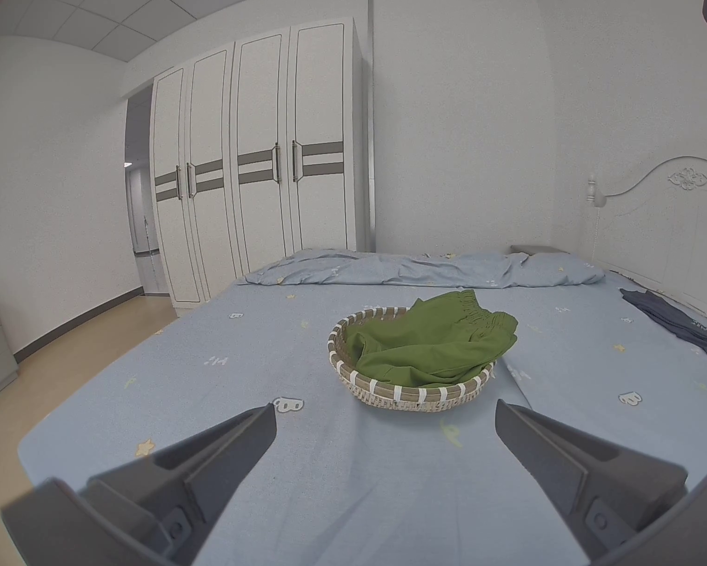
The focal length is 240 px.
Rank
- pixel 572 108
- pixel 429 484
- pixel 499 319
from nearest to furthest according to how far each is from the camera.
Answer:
pixel 429 484, pixel 499 319, pixel 572 108

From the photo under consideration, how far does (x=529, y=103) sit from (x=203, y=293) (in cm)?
301.3

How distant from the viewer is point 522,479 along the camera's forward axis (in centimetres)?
18.6

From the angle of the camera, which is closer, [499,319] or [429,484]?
[429,484]

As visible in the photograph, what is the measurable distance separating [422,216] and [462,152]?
60.1 centimetres

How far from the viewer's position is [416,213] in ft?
5.948

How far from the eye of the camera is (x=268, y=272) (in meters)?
1.093

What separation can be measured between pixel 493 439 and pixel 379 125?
1.988 meters

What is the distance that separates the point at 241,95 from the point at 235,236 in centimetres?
92.4

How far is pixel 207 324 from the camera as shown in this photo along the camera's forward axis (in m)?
0.662

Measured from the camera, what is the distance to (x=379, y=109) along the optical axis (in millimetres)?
1610

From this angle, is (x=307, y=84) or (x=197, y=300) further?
(x=197, y=300)

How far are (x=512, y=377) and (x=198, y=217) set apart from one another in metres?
1.937

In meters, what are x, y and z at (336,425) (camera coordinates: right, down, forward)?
(-0.028, 0.201, 0.312)

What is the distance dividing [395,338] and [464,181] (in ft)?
5.686

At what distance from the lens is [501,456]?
223mm

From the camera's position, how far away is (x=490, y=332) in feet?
1.052

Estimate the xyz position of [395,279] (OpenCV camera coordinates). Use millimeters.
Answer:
(159, -16, 907)

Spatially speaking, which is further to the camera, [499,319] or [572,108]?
[572,108]

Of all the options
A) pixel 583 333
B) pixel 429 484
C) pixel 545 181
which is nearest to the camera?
pixel 429 484

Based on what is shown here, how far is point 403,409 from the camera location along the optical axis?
0.913 ft

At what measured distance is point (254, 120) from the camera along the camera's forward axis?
129.9cm

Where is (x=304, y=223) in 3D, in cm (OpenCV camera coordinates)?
(-30.3, -36.3, 145.4)
